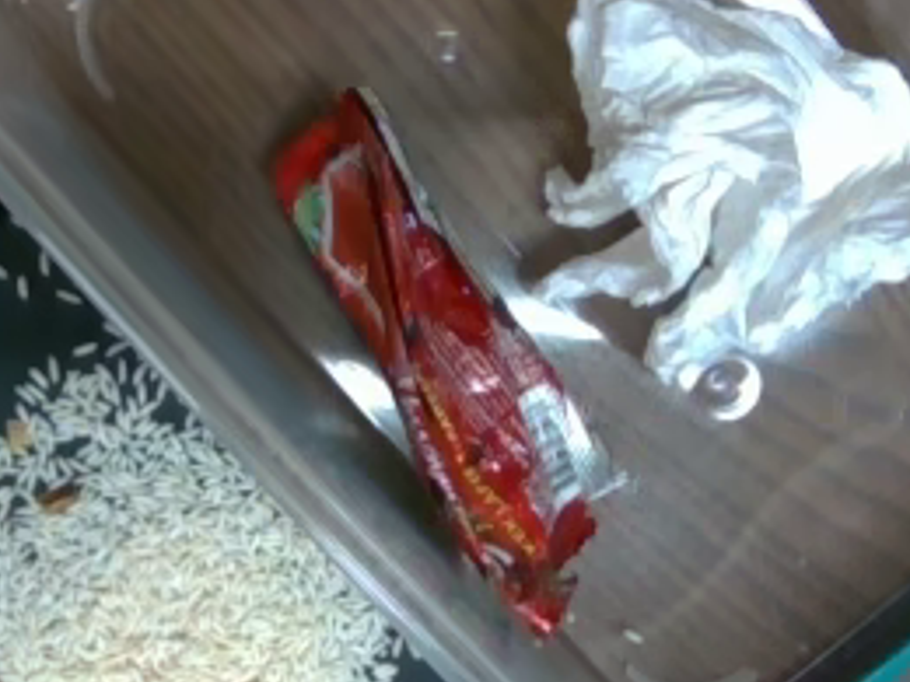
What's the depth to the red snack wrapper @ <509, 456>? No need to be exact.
0.28 metres
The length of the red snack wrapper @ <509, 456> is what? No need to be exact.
0.13 metres
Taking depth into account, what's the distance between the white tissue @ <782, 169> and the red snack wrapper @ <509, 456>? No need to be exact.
0.09 metres
